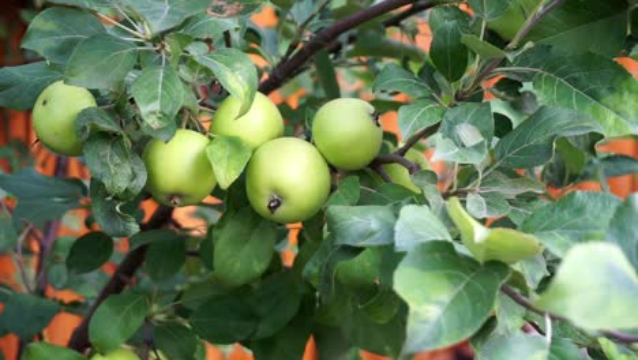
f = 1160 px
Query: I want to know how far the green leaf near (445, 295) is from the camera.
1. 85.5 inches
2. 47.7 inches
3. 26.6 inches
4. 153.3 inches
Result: 3
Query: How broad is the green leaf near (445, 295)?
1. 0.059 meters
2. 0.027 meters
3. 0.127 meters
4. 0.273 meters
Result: 1
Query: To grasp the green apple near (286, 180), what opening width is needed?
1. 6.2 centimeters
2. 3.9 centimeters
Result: 1
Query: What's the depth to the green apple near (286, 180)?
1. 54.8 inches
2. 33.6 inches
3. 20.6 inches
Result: 2
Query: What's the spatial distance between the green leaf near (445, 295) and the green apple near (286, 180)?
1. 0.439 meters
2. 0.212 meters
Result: 2
